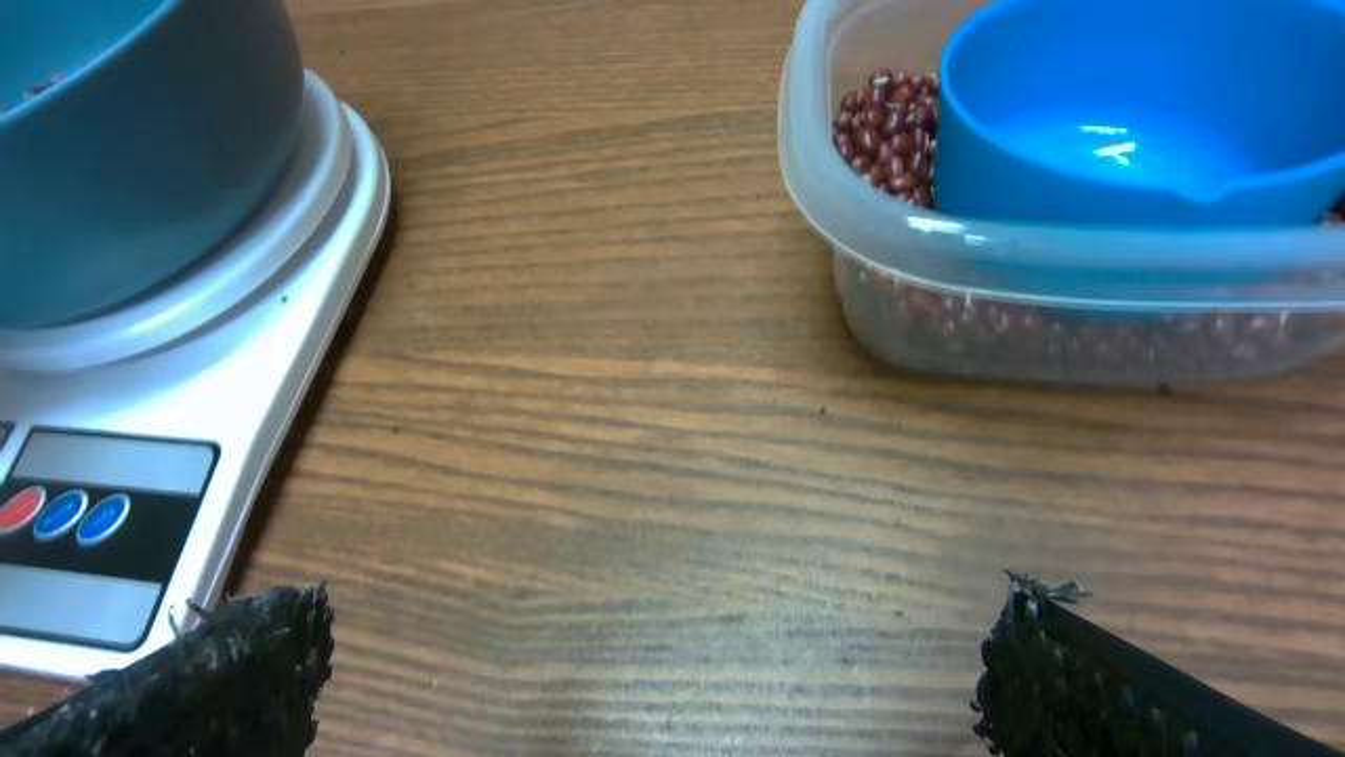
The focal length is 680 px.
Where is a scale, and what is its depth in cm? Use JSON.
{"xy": [152, 392], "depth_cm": 20.1}
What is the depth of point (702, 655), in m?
0.164
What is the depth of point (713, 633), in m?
0.166
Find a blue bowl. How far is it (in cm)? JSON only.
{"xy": [148, 150], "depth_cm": 16.5}
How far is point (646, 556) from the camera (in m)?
0.179
